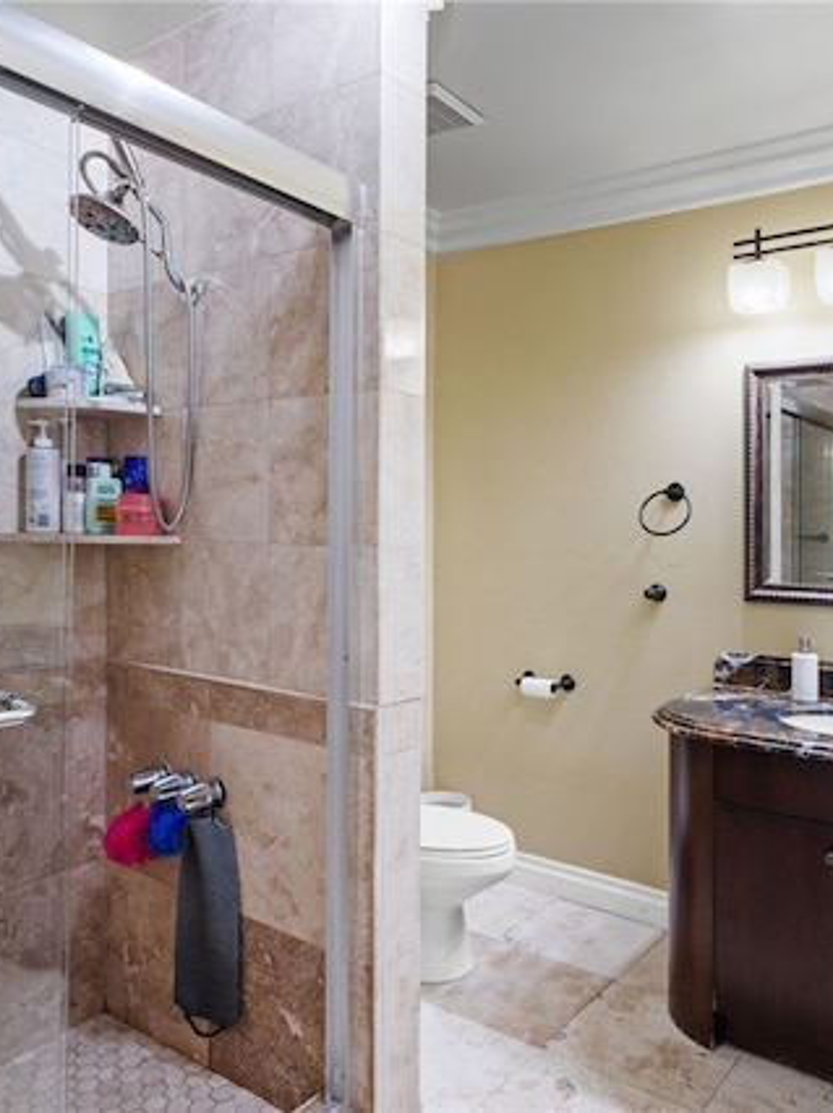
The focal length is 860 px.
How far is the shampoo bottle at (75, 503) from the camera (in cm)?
193.0
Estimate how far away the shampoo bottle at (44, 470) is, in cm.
185.4
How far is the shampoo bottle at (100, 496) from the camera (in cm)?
197.3
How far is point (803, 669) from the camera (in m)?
2.443
